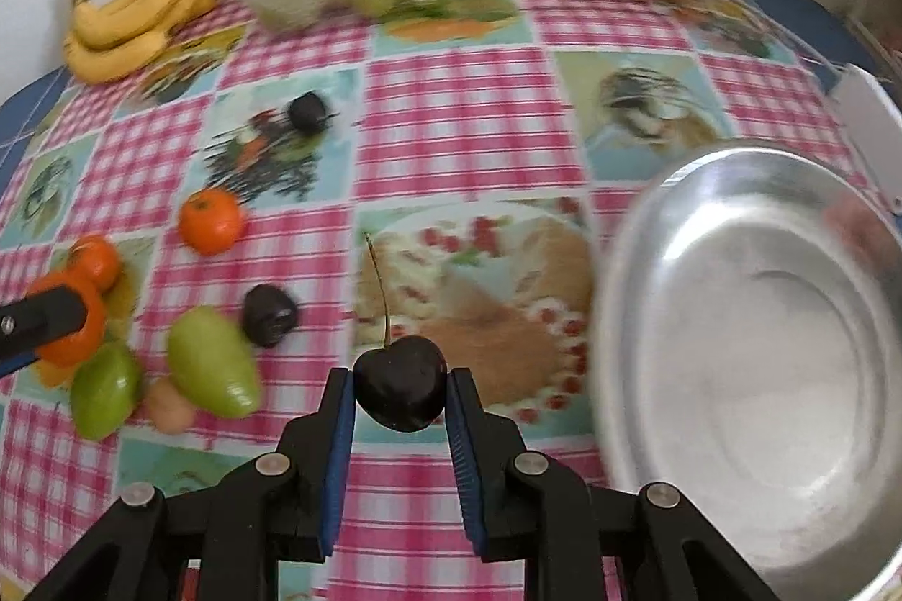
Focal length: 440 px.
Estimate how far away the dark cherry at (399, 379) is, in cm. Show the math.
Physical size ≈ 2.7 cm
Endpoints: (399, 339), (399, 431)
Size in the image = 431 − 339 = 92 px
Distance = focal length × physical size / size in the image = 440 × 2.7 / 92 = 12.9 cm
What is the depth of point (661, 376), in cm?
16.1
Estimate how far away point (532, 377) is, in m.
0.173
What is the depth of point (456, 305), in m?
0.195
